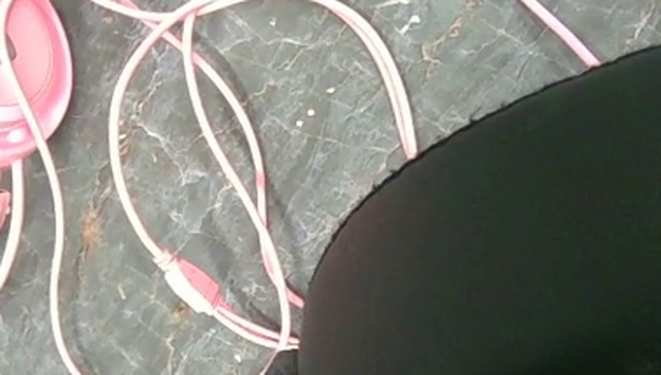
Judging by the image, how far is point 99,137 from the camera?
0.390 metres

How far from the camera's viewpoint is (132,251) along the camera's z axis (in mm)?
383

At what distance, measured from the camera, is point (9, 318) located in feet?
1.354

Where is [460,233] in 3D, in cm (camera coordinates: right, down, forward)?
(1.3, 0.5, 7.7)

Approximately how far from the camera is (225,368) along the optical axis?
364 millimetres

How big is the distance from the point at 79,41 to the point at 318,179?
0.482ft

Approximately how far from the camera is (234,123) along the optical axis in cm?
36.1

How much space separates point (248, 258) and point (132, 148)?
8.3 centimetres

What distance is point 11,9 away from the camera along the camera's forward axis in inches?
13.59

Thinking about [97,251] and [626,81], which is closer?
[626,81]

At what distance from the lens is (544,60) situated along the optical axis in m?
0.311

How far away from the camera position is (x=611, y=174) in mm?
69

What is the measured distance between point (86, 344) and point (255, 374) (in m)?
0.099

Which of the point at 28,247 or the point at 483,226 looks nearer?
the point at 483,226

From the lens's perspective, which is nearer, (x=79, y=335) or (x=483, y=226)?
(x=483, y=226)

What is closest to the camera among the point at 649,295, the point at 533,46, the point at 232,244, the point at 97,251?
the point at 649,295

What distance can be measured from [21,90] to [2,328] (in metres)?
0.148

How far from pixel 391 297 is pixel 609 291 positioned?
0.078 feet

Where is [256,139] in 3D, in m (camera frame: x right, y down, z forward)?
(-0.034, -0.021, 0.357)

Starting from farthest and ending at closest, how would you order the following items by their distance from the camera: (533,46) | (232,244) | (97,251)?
(97,251)
(232,244)
(533,46)

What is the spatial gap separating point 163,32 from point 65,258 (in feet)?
0.432

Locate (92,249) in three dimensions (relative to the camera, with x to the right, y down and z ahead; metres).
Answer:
(-0.123, 0.033, 0.392)

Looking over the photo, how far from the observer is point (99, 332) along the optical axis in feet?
1.282
